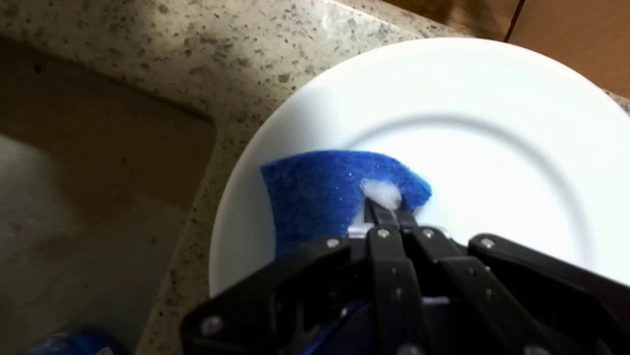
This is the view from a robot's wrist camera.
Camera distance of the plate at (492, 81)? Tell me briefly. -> The depth is 166 mm.
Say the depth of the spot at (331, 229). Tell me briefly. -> Roughly 172 mm from the viewpoint.
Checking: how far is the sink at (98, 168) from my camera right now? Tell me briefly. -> Roughly 347 mm.
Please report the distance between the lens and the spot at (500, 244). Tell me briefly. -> 118 mm.
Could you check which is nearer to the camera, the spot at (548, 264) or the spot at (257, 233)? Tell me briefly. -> the spot at (548, 264)
